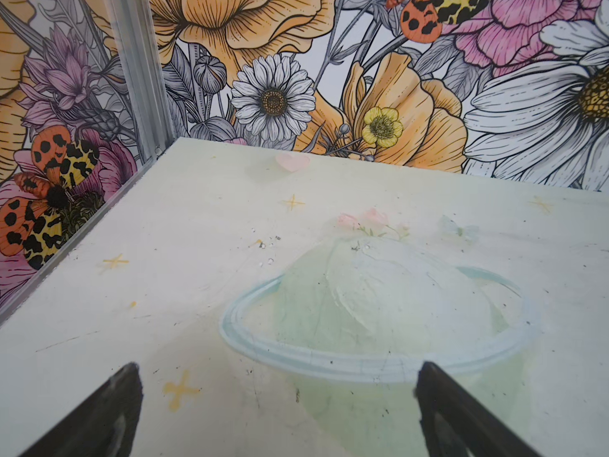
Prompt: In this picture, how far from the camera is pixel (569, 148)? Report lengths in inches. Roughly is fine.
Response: about 17 in

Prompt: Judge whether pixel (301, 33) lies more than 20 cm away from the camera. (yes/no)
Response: yes

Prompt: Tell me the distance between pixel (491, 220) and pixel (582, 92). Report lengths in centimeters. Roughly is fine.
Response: about 19 cm

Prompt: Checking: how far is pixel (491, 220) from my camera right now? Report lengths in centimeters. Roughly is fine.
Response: about 37 cm

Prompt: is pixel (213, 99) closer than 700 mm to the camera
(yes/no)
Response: yes

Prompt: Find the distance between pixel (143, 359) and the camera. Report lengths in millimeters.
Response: about 205 mm

